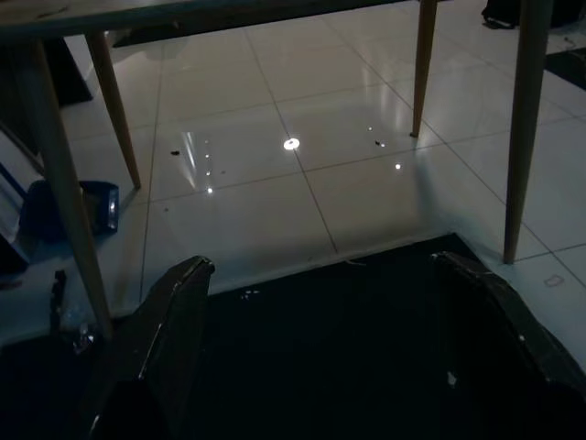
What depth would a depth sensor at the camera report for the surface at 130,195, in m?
1.297 meters
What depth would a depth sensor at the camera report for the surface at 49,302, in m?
1.010 meters
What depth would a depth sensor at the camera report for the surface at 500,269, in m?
0.983 meters
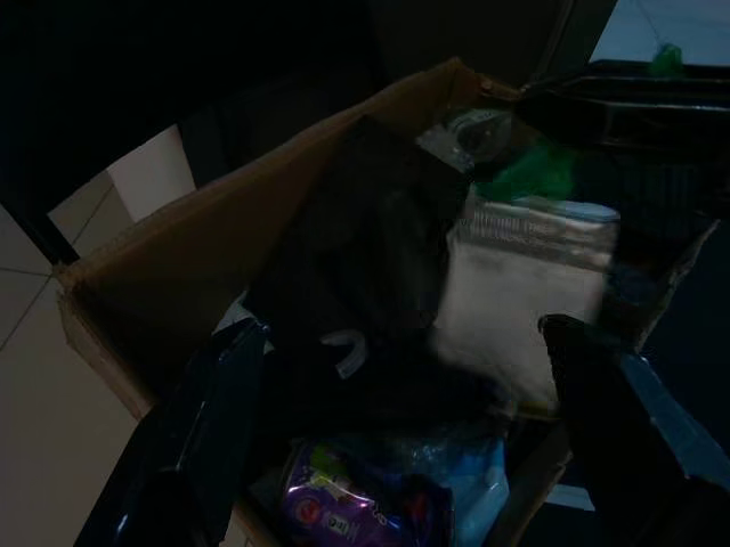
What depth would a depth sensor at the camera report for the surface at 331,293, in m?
0.396 meters
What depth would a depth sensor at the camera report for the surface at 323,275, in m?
0.400 meters
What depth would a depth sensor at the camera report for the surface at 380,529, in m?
0.266 meters
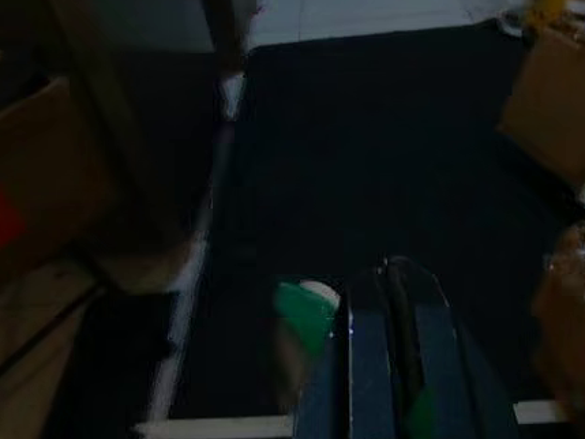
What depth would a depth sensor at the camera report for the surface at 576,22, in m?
1.003 meters
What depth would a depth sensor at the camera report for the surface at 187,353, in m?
1.039 meters
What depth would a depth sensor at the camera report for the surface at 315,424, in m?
0.069 meters
